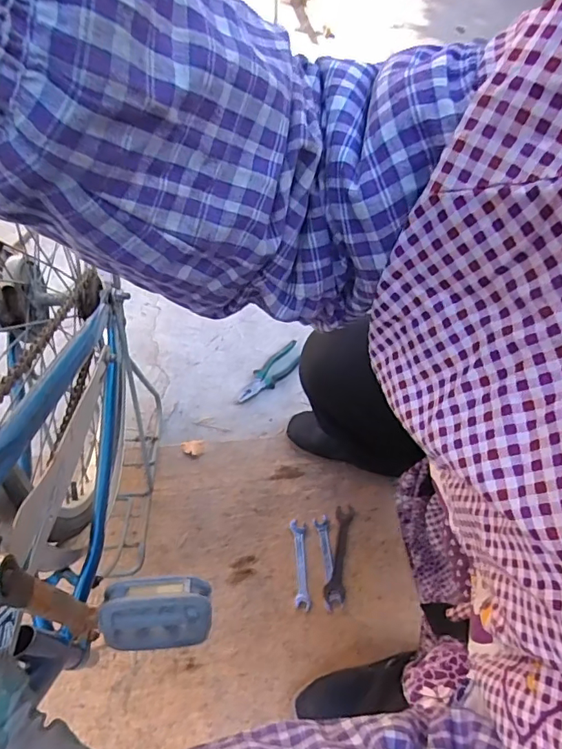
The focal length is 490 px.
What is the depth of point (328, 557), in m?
0.834
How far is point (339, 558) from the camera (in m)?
0.846
